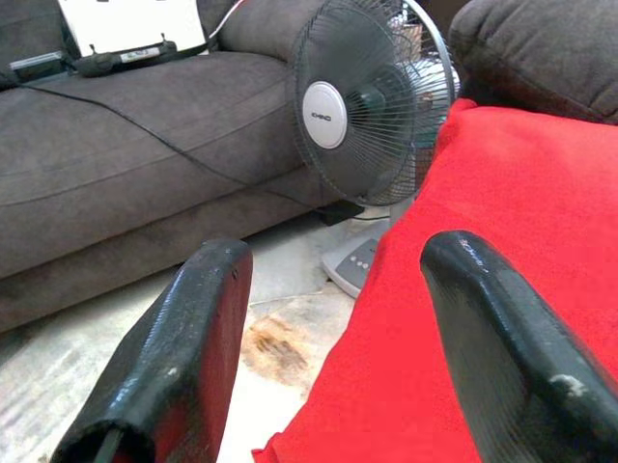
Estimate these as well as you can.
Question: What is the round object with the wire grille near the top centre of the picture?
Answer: It is an electric fan with a dark wire grille and a pale round centre.

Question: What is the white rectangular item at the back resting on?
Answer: It is resting on the seat of the grey sofa.

Question: Of the spot at (383, 288) and the spot at (315, 306), is the latter farther from the camera? (yes/no)
Answer: yes

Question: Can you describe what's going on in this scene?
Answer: A grey sofa stands on a pale, stained floor, with a fan standing beside it and a dark cable trailing across its seat. Bright red fabric covers much of the right side, with a grey cushion above it. Two dark gripper fingers reach in from the bottom of the view.

Question: Depth to the spot at (380, 71), please. [centimetres] Reply in plain English.
Answer: 52.1cm.

